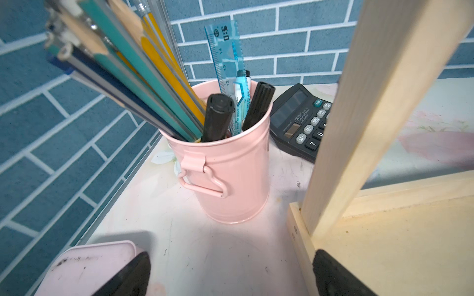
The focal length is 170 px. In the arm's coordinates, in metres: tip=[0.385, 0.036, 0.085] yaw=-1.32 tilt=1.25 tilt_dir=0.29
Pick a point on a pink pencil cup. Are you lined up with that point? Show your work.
Pink pencil cup: pixel (230, 179)
Where the gripper would land if it went straight down: (242, 282)
Offset right in the image ≈ -0.001 m
Offset up in the image ≈ 0.050 m
Image right, in the arm's axes = (cos(yaw), sin(yaw)) = (cos(-1.32), sin(-1.32)) = (0.248, -0.969)
Image up, in the arm's axes = (-sin(yaw), cos(yaw)) = (0.969, 0.248)
Move = offset right · image right + offset up · image up = -0.001 · (0.248, -0.969) + 0.050 · (0.969, 0.248) = (0.048, 0.013) m
New position = tip + move = (0.385, 0.036) + (0.048, 0.013) = (0.433, 0.049) m
Length of the move = √(0.048² + 0.013²) = 0.050 m
Lined up (within 0.02 m)? 0.050 ≥ 0.02, so no
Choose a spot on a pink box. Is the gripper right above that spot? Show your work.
Pink box: pixel (84, 267)
Where the gripper would land if it went straight down: (242, 282)
Offset right in the image ≈ -0.145 m
Offset up in the image ≈ 0.011 m
Image right, in the arm's axes = (cos(yaw), sin(yaw)) = (cos(-1.32), sin(-1.32)) = (0.248, -0.969)
Image up, in the arm's axes = (-sin(yaw), cos(yaw)) = (0.969, 0.248)
Move = offset right · image right + offset up · image up = -0.145 · (0.248, -0.969) + 0.011 · (0.969, 0.248) = (-0.025, 0.143) m
New position = tip + move = (0.385, 0.036) + (-0.025, 0.143) = (0.360, 0.179) m
Length of the move = √((-0.025)² + 0.143²) = 0.145 m
Lined up (within 0.02 m)? 0.145 ≥ 0.02, so no
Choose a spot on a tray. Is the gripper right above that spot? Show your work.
Tray: pixel (385, 243)
Where the gripper would land if it went straight down: (242, 282)
Offset right in the image ≈ 0.132 m
Offset up in the image ≈ 0.023 m
Image right, in the arm's axes = (cos(yaw), sin(yaw)) = (cos(-1.32), sin(-1.32)) = (0.248, -0.969)
Image up, in the arm's axes = (-sin(yaw), cos(yaw)) = (0.969, 0.248)
Move = offset right · image right + offset up · image up = 0.132 · (0.248, -0.969) + 0.023 · (0.969, 0.248) = (0.055, -0.122) m
New position = tip + move = (0.385, 0.036) + (0.055, -0.122) = (0.440, -0.086) m
Length of the move = √(0.055² + (-0.122)²) = 0.134 m
Lined up (within 0.02 m)? 0.134 ≥ 0.02, so no
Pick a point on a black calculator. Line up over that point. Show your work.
Black calculator: pixel (297, 120)
Where the gripper would land if it went straight down: (242, 282)
Offset right in the image ≈ 0.093 m
Offset up in the image ≈ 0.177 m
Image right, in the arm's axes = (cos(yaw), sin(yaw)) = (cos(-1.32), sin(-1.32)) = (0.248, -0.969)
Image up, in the arm's axes = (-sin(yaw), cos(yaw)) = (0.969, 0.248)
Move = offset right · image right + offset up · image up = 0.093 · (0.248, -0.969) + 0.177 · (0.969, 0.248) = (0.195, -0.046) m
New position = tip + move = (0.385, 0.036) + (0.195, -0.046) = (0.580, -0.010) m
Length of the move = √(0.195² + (-0.046)²) = 0.200 m
Lined up before moving (within 0.02 m)? 0.200 ≥ 0.02, so no
